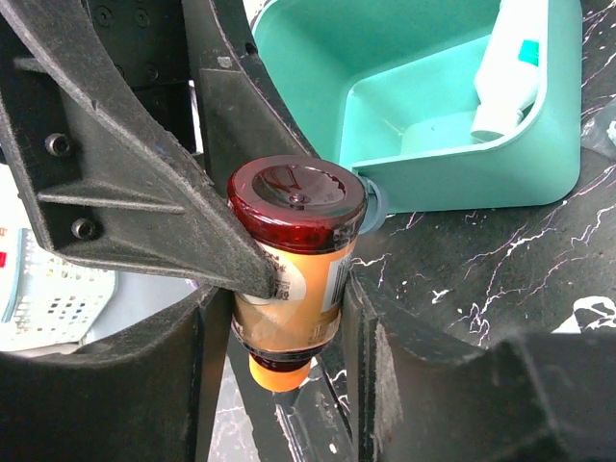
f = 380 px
Imagine walking toward the camera from a point far beyond both objects along its line of sight. Which would you reach second, the orange cap located at (279, 382) or the white bottle located at (507, 74)? The orange cap
From the camera's view, does putting your hand on the right side of the orange cap located at (279, 382) and pushing move the orange cap located at (279, 382) toward the white bottle located at (507, 74)? No
Moving rightward in the image from the white bottle located at (507, 74), is the gripper heading toward or away from the orange cap located at (279, 382)? Away from
A scan reads the image's pixels row by row starting from the bottom. Which does it reach first, the orange cap located at (279, 382) or the white bottle located at (507, 74)? The orange cap
Is it true that the orange cap located at (279, 382) is closer to the camera than the white bottle located at (507, 74)? Yes
